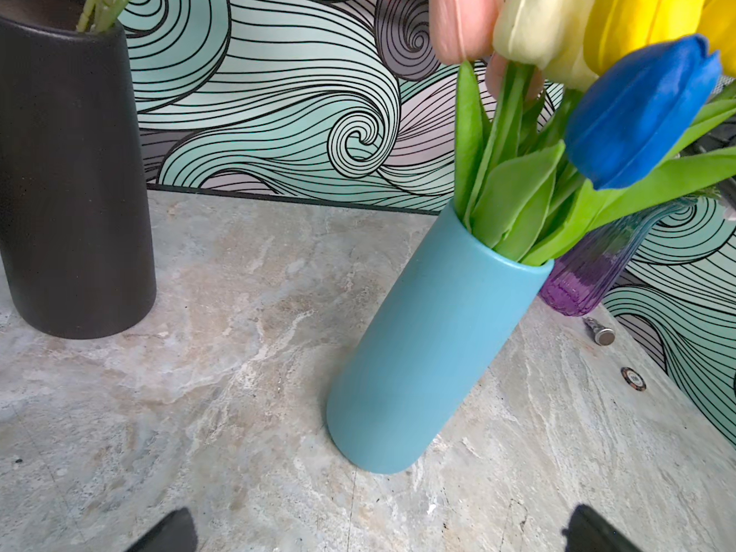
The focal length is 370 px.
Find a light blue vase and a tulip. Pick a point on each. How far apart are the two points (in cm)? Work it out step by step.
Light blue vase: pixel (455, 306), depth ≈ 22.0 cm
Tulip: pixel (636, 111), depth ≈ 11.4 cm
Difference across the image ≈ 6.5 cm
Depth difference = 22.0 − 11.4 = 10.6 cm
Distance = √(difference across the image² + depth difference²) = √(6.5² + 10.6²) = 12.4 cm
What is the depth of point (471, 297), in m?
0.213
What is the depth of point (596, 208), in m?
0.171
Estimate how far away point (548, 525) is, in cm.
36.5
